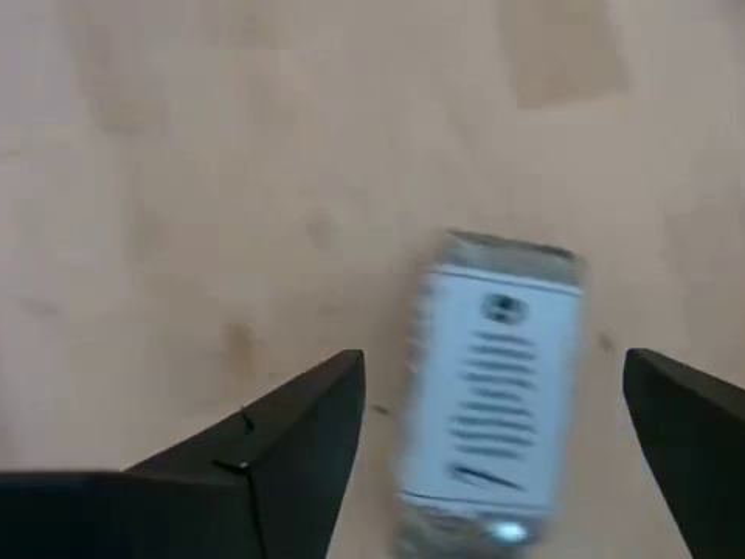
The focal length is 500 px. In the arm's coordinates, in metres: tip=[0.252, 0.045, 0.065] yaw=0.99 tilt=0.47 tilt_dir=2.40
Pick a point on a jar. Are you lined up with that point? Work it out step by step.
Jar: pixel (488, 387)
Spot straight below the gripper: (474, 361)
Gap right in the picture ≈ 0.004 m
Gap up in the picture ≈ -0.007 m
Picture right, in the arm's axes = (cos(yaw), sin(yaw)) = (cos(0.99), sin(0.99)) = (0.549, 0.836)
Picture up, in the arm's axes = (-sin(yaw), cos(yaw)) = (-0.836, 0.549)
Move = gap right · picture right + gap up · picture up = 0.004 · (0.549, 0.836) + (-0.007) · (-0.836, 0.549) = (0.008, 0.000) m
New position = tip + move = (0.252, 0.045) + (0.008, 0.000) = (0.260, 0.045) m
Length of the move = √(0.008² + 0.000²) = 0.008 m
Lined up (within 0.02 m)? 0.008 < 0.02, so yes
